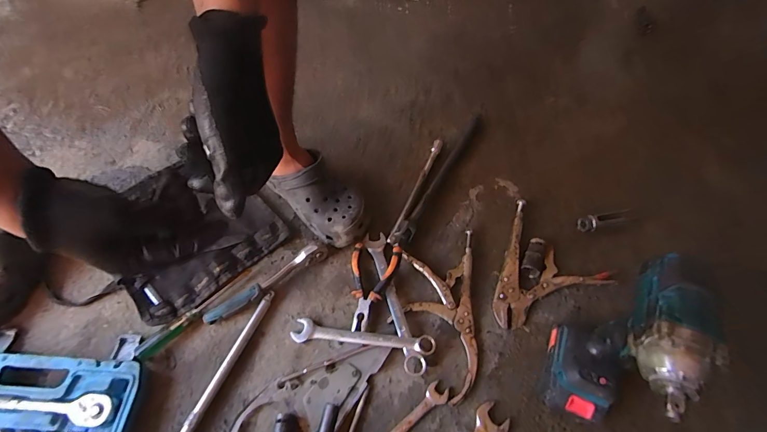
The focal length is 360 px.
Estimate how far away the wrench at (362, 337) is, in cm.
51.0
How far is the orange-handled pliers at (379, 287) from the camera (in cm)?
54.0
